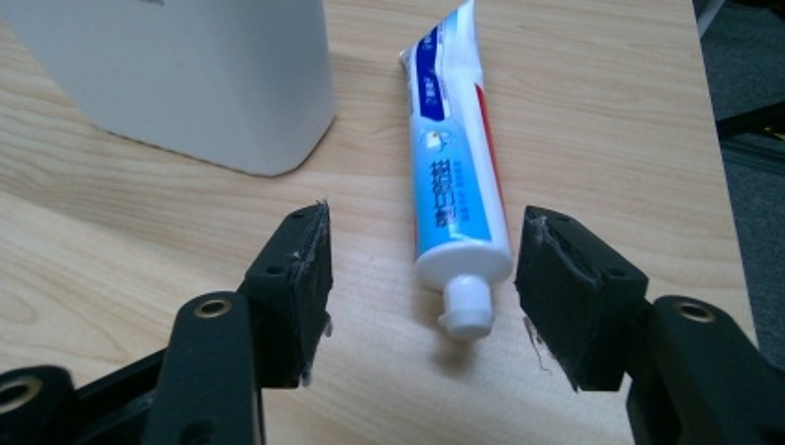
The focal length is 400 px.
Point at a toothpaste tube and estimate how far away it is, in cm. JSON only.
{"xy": [465, 254], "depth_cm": 14.2}
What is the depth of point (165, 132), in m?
0.21
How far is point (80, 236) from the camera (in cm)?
19.2
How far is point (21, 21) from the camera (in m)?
0.18
